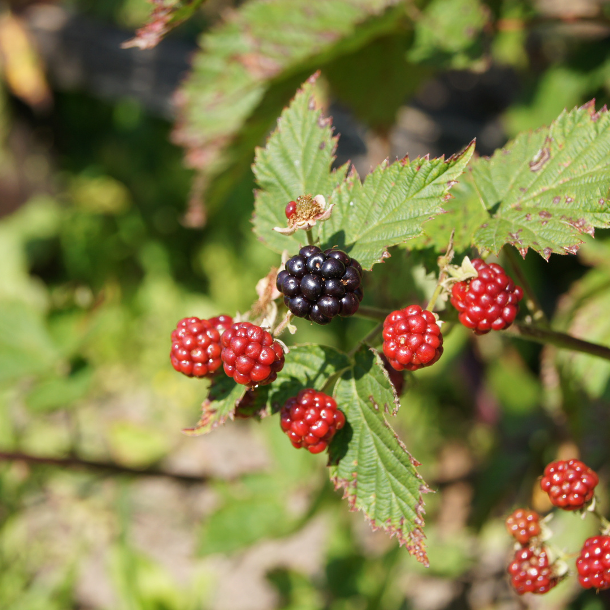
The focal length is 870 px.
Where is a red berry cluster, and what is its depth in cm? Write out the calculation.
Location: (486, 298)
Endpoints: (480, 334), (492, 262)
Size in pixels = √((492 − 480)² + (334 − 262)²) = 73 px
Physical size ≈ 1.5 cm
Depth = focal length × physical size ÷ size in pixels = 870 × 1.5 ÷ 73 = 17.9 cm
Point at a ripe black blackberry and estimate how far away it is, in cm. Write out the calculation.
Location: (321, 284)
Endpoints: (276, 279), (363, 292)
Size in pixels = √((363 − 276)² + (292 − 279)²) = 88 px
Physical size ≈ 1.9 cm
Depth = focal length × physical size ÷ size in pixels = 870 × 1.9 ÷ 88 = 18.8 cm
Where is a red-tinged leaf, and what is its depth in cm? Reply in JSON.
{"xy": [576, 175], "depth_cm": 20.5}
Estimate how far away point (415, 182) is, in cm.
20.0
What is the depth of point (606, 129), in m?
0.20
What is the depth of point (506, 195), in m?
0.21
